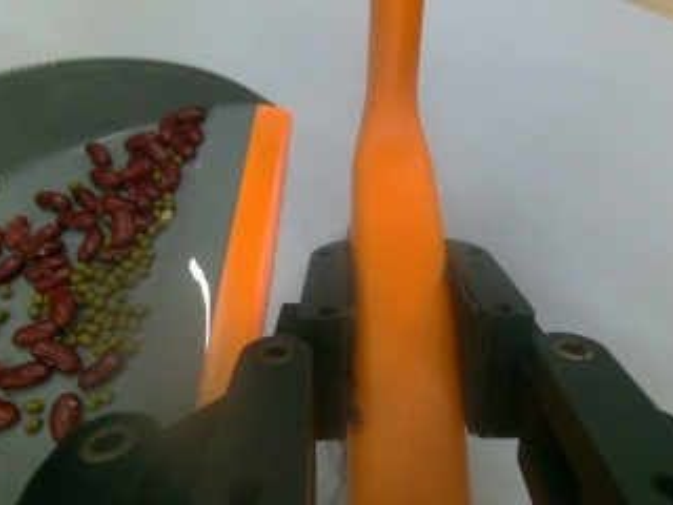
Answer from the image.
distance from camera to the point at (510, 118)? 22.5 cm
Does the point at (53, 55) or the point at (566, 203) sit farther from the camera? the point at (53, 55)
Compared with the point at (331, 129), is the point at (360, 421) closer to the camera? (yes/no) yes
What's the distance between the point at (510, 118) and the point at (360, 421)? 19.4 cm
Camera-to-point at (434, 384) range? 8.0 cm
How much distance separates the camera from the point at (556, 325)? 16.6 cm
